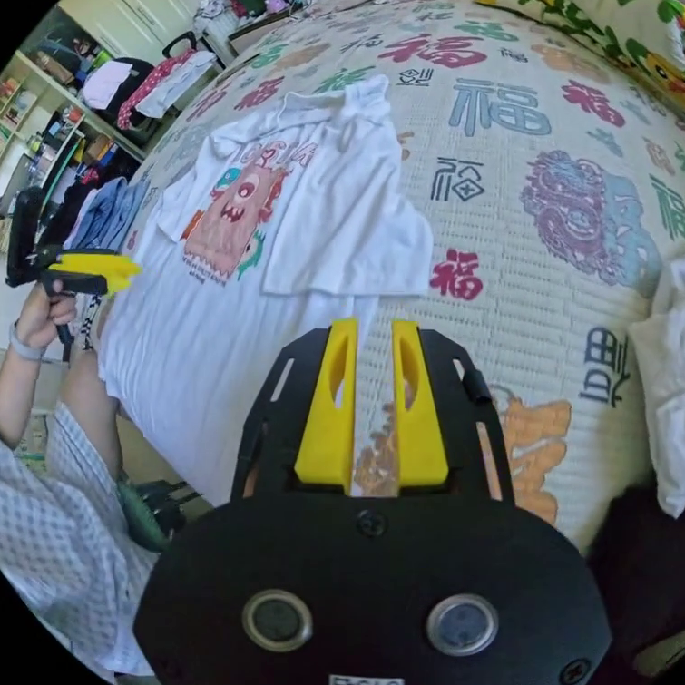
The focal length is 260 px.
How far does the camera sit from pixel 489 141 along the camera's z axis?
23.6 cm

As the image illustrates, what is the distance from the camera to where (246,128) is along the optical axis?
0.397 m

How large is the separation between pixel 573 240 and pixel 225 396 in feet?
1.535

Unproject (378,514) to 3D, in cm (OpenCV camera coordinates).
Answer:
(0.7, 3.8, 4.8)

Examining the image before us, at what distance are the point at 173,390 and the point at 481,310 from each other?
1.484ft

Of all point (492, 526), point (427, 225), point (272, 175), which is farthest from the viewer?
point (272, 175)

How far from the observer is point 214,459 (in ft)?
1.076

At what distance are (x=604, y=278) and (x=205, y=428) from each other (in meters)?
0.542

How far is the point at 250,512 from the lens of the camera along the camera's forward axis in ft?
0.166

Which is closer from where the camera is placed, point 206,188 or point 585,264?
point 585,264

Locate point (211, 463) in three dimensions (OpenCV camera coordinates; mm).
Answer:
(-195, 175, 330)

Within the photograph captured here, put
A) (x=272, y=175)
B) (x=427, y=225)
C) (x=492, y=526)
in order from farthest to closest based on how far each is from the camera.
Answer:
(x=272, y=175)
(x=427, y=225)
(x=492, y=526)

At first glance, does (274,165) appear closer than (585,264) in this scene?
No

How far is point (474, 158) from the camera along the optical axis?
9.50 inches

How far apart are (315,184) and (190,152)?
0.510m

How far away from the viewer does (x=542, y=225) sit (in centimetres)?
20.4

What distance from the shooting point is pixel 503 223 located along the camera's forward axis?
221 mm

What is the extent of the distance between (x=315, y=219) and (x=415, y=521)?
330 millimetres

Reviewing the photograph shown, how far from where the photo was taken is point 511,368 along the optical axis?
0.670 feet

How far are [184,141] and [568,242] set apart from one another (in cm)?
96.4

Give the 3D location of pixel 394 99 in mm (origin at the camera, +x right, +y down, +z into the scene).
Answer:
(70, -400, 298)

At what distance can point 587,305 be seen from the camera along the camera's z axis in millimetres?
180

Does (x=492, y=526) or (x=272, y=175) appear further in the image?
(x=272, y=175)
